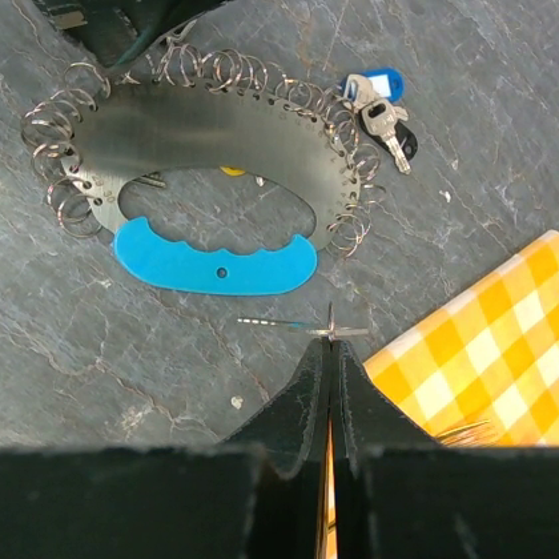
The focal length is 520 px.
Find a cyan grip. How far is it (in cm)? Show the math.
Pixel: (159, 262)
Edges: (115, 249), (314, 271)
Span in pixels = sqrt((314 - 115)^2 + (271 - 249)^2) = 200 px
True span: about 11.3 cm
Depth = focal length * true span / span in pixels = 520 * 11.3 / 200 = 29.4 cm
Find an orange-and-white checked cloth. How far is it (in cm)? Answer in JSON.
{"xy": [519, 353], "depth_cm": 38.7}
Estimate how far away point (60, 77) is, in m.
0.268
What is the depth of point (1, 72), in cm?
25.7
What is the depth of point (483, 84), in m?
0.394
